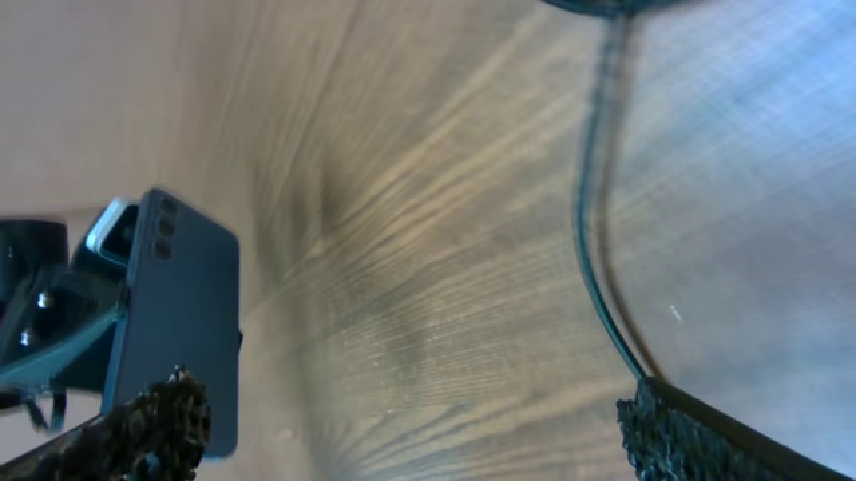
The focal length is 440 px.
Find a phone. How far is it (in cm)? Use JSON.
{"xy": [111, 233], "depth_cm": 28.9}
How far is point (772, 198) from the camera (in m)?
0.145
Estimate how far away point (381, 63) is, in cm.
28.0
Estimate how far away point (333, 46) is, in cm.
31.7
